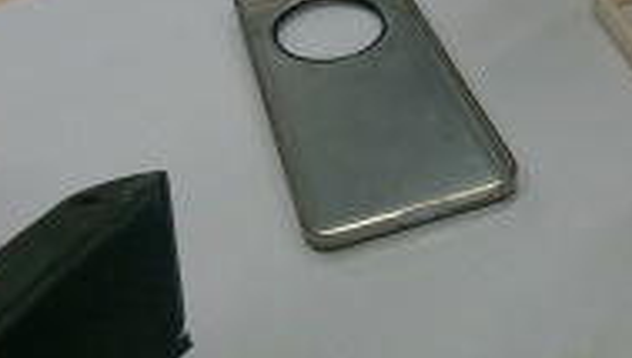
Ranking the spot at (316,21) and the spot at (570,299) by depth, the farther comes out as the spot at (316,21).
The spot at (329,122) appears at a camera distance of 29.6 centimetres.
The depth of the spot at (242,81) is 32.8 centimetres.
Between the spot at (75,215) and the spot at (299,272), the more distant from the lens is the spot at (299,272).
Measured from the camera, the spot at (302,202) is 26.5 centimetres away.
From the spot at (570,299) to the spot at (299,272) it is 8.8 centimetres.
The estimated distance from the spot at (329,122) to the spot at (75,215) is 21.5 centimetres.
